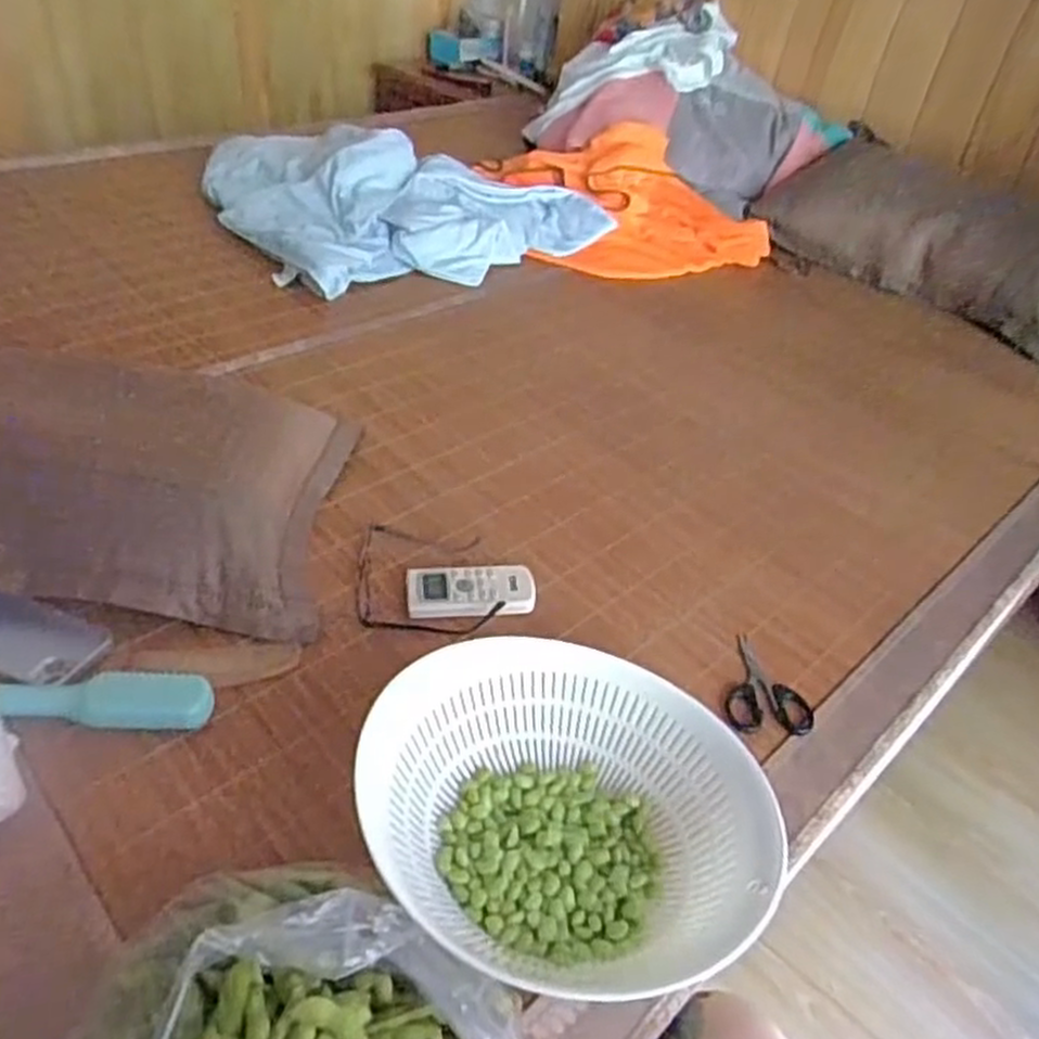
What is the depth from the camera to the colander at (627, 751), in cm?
58.5
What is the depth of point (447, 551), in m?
0.814
